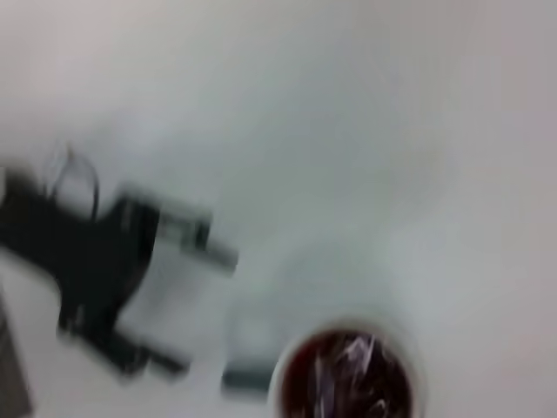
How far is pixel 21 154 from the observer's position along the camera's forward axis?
0.44m

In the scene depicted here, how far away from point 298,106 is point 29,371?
0.28 m

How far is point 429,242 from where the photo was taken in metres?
0.37

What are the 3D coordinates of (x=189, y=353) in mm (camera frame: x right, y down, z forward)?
(-68, 103, 378)

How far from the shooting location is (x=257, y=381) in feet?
1.19

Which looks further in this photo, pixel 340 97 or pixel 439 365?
pixel 340 97

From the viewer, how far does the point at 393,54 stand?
406 millimetres

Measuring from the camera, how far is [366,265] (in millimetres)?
374

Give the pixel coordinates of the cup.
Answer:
(344,377)

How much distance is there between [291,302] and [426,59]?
0.21 metres

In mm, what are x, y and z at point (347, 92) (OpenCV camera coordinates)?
(49, -90, 406)

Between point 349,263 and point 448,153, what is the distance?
10.7 centimetres

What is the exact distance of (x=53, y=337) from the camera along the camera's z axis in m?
0.40

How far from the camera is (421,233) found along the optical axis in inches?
14.69

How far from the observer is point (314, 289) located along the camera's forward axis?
375 millimetres

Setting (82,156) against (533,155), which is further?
(82,156)

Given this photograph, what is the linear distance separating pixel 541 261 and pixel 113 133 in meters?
0.34
